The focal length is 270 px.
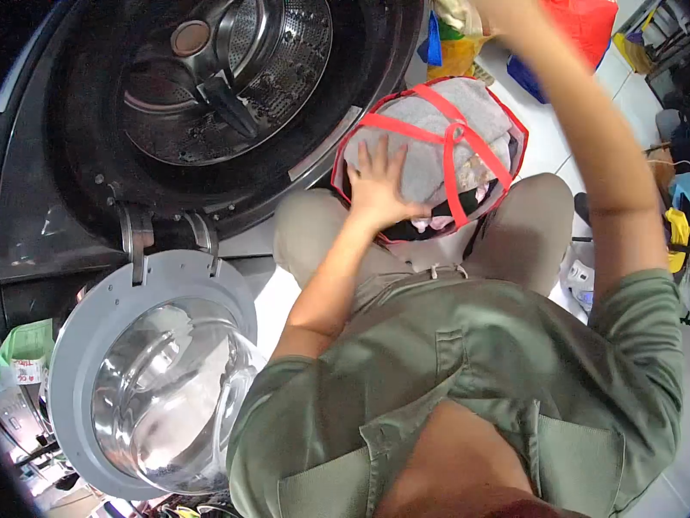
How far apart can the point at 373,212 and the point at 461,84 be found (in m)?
0.31

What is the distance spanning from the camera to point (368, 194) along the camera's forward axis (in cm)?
40.3

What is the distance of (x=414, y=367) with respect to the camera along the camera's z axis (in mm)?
215

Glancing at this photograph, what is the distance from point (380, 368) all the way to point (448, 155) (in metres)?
0.32

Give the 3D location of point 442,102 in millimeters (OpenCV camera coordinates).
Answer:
(156, -266, 369)

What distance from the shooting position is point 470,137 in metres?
0.35

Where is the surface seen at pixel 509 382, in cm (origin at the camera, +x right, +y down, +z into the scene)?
(13.0, 9.9, 16.6)

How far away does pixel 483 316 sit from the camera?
23.1 centimetres

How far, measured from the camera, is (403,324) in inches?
10.28

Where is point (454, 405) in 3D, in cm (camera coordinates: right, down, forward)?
(8.6, 11.8, 17.7)

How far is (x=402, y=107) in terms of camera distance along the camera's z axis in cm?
40.9

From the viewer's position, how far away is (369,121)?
42.9cm

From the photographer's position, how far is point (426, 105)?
383 mm

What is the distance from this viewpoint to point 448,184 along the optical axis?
0.39 m

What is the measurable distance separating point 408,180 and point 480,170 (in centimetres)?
15.6
